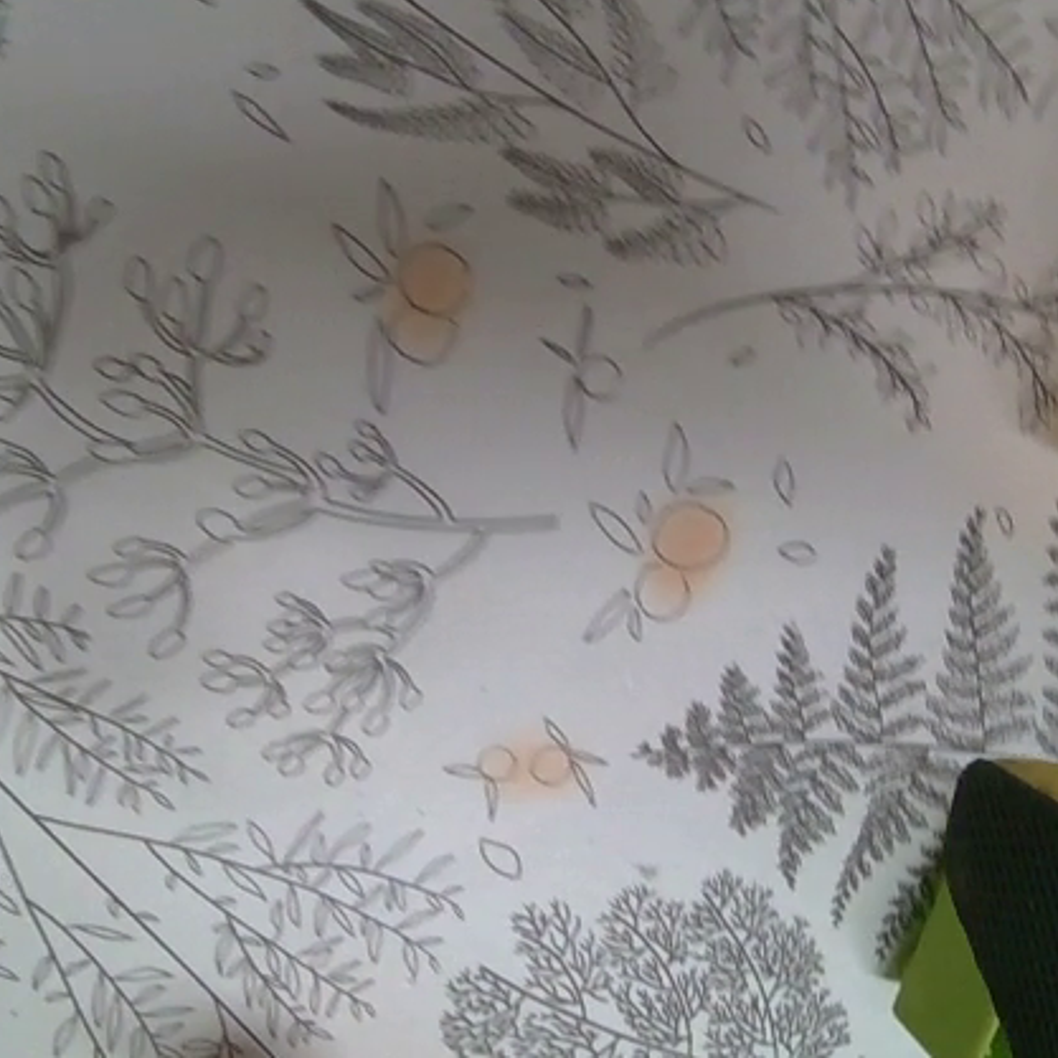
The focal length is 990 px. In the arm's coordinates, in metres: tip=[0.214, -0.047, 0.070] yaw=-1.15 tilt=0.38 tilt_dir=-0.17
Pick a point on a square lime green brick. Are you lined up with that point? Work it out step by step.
Square lime green brick: at (942, 1005)
Going straight down, the gripper lands at: (378, 625)
Gap right in the picture ~ 0.093 m
Gap up in the picture ~ -0.071 m
Picture right, in the arm's axes = (cos(yaw), sin(yaw)) = (cos(-1.15), sin(-1.15)) = (0.408, -0.913)
Picture up, in the arm's axes = (-sin(yaw), cos(yaw)) = (0.913, 0.408)
Move = gap right * picture right + gap up * picture up = 0.093 * (0.408, -0.913) + (-0.071) * (0.913, 0.408) = (-0.027, -0.114) m
New position = tip + move = (0.214, -0.047) + (-0.027, -0.114) = (0.187, -0.161) m
Distance to move = sqrt((-0.027)**2 + (-0.114)**2) = 0.117 m
Lined up (within 0.02 m)? 0.117 >= 0.02, so no
